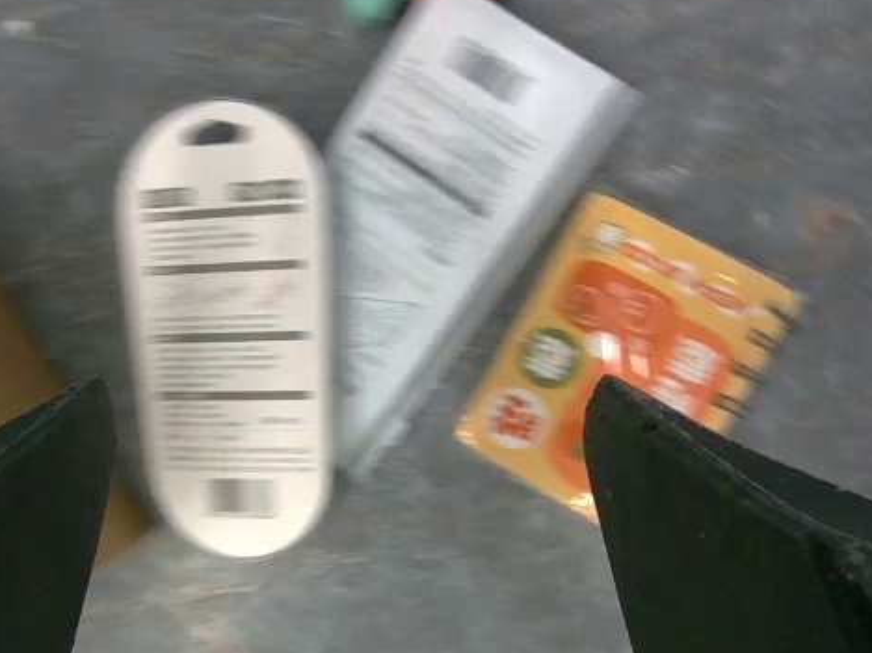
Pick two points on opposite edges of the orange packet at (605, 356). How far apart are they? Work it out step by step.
True size: about 8.2 cm
Edge pixels: (520, 309), (729, 425)
Size in pixels = sqrt((729 - 520)^2 + (425 - 309)^2) = 239 px
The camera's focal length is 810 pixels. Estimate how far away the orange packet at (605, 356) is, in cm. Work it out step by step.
Depth = focal length * true size / size in pixels = 810 * 8.2 / 239 = 27.8 cm
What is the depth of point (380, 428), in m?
0.310
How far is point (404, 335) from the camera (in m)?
0.299
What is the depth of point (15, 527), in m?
0.105
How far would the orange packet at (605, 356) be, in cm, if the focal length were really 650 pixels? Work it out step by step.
Depth = focal length * true size / size in pixels = 650 * 8.2 / 239 = 22.3 cm
